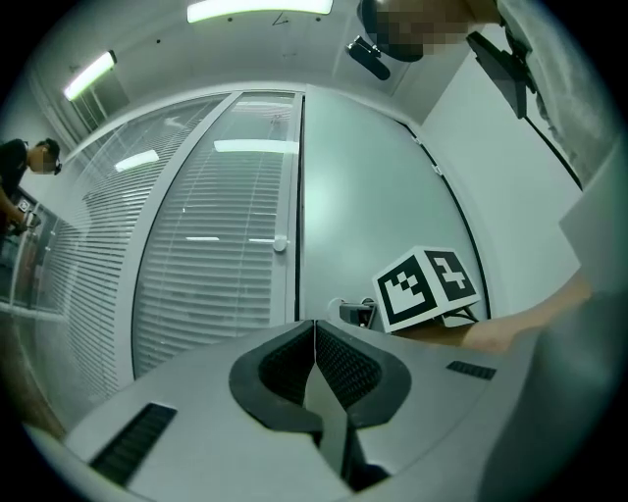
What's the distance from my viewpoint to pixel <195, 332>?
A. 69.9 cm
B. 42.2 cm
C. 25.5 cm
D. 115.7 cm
C.
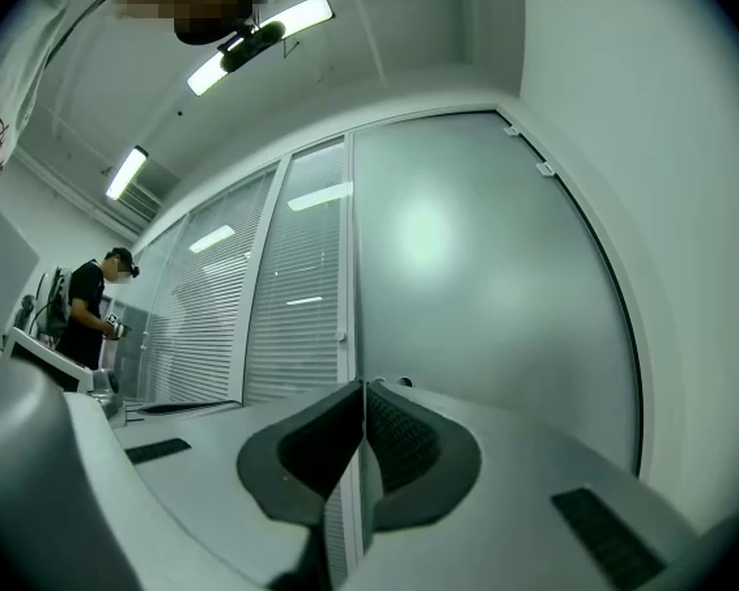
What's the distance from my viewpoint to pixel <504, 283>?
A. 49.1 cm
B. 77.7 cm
A.
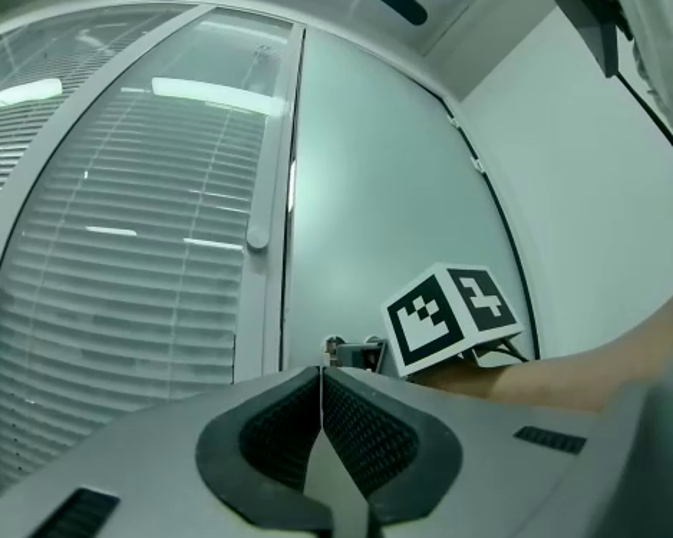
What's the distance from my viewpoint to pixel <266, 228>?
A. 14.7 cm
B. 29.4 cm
B.
